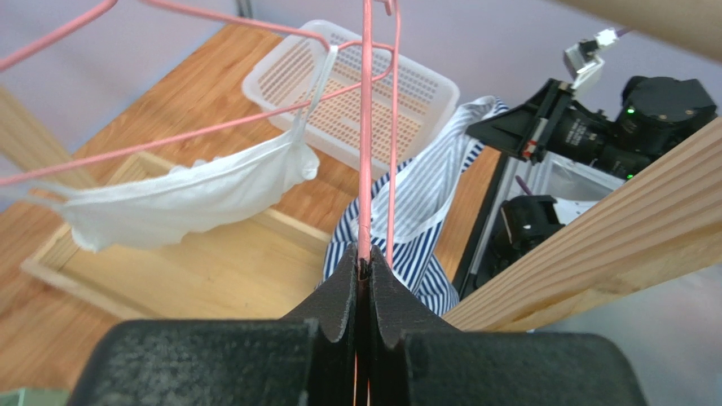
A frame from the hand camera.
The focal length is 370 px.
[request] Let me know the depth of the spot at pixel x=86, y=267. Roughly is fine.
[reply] 56 centimetres.
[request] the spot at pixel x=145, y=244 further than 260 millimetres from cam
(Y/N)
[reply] Y
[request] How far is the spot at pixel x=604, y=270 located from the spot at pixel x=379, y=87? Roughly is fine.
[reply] Close to 69 centimetres.
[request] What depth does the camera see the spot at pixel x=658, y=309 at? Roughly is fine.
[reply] Roughly 66 centimetres.
